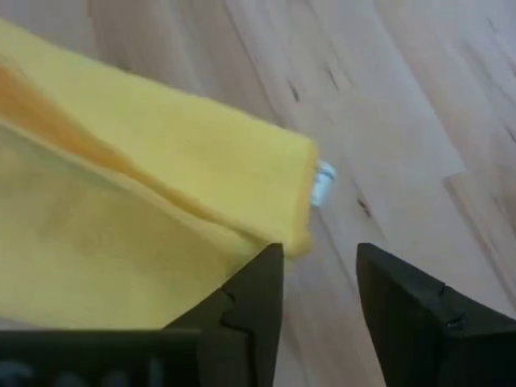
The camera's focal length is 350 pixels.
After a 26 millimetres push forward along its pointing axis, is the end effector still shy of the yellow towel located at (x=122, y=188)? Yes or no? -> Yes
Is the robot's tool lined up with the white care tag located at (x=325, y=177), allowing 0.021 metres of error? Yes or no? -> Yes
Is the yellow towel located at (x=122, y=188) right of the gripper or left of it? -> Left
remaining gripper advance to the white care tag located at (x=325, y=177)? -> 79 millimetres
